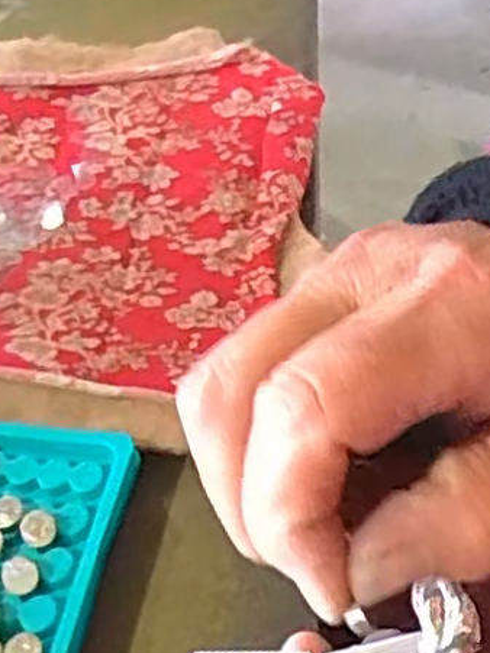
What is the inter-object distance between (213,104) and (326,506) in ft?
0.948

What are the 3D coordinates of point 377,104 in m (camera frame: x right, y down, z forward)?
(0.206, -0.345, 1.469)

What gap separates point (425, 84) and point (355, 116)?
140 millimetres

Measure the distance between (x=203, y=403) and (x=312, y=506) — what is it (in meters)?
0.032

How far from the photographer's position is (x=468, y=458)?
7.89 inches

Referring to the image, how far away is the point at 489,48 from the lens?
1539mm

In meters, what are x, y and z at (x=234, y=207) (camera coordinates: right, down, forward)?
(-0.004, -0.050, 0.397)

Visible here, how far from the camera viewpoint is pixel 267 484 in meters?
0.188

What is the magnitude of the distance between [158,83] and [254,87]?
4.7 cm

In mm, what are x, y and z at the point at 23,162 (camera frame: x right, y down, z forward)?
(-101, -75, 436)

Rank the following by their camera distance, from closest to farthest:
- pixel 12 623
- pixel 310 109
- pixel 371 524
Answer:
pixel 371 524 → pixel 12 623 → pixel 310 109

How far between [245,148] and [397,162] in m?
1.019

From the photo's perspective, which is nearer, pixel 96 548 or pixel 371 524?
pixel 371 524

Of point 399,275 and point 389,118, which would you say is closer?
point 399,275

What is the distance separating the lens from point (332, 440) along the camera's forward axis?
183 millimetres

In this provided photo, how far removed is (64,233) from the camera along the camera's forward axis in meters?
0.402

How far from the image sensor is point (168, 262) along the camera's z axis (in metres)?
0.384

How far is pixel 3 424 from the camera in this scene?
333 mm

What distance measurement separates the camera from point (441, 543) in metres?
0.191

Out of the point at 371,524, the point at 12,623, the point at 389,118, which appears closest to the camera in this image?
the point at 371,524

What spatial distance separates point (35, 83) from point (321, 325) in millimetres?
302

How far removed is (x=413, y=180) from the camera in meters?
1.395
